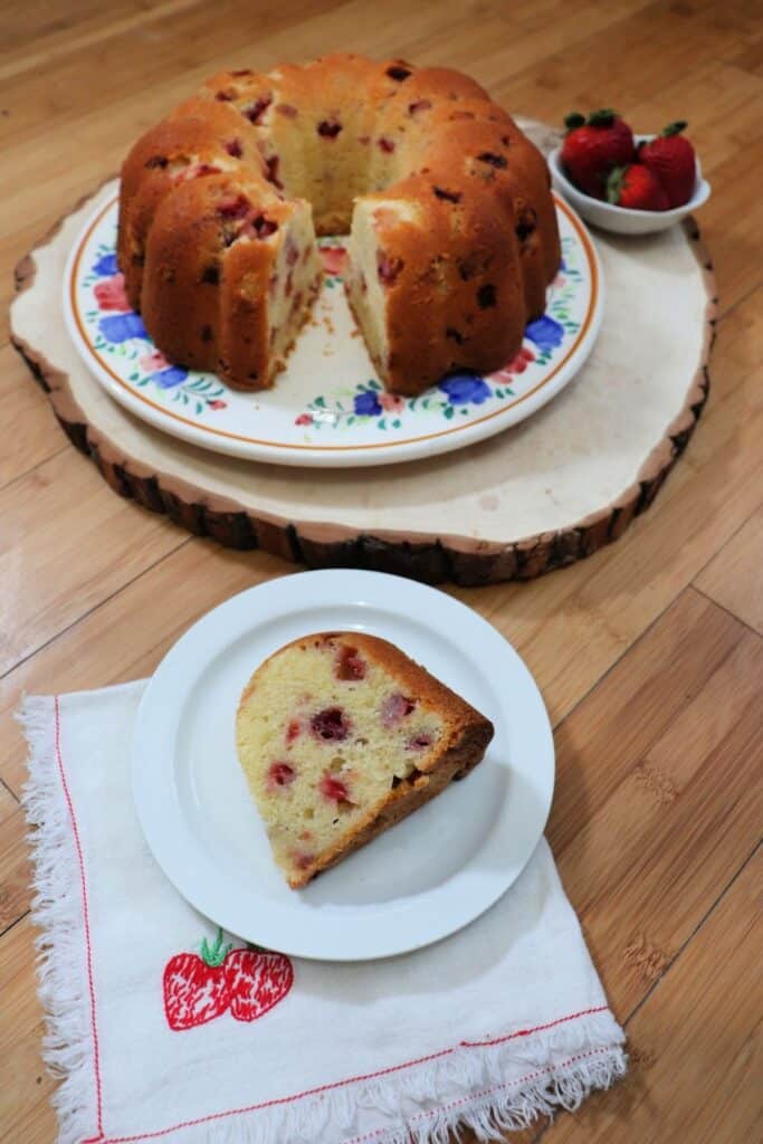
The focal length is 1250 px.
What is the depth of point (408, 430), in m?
0.651
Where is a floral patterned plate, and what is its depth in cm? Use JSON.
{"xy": [325, 369], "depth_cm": 69.3}
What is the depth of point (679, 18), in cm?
102.2
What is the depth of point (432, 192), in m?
0.653
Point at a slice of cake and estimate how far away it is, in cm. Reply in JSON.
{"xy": [347, 744], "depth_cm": 53.2}
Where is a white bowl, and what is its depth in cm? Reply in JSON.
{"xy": [625, 212], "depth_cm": 76.1}
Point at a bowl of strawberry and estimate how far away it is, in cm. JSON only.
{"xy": [627, 174], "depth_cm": 76.4}
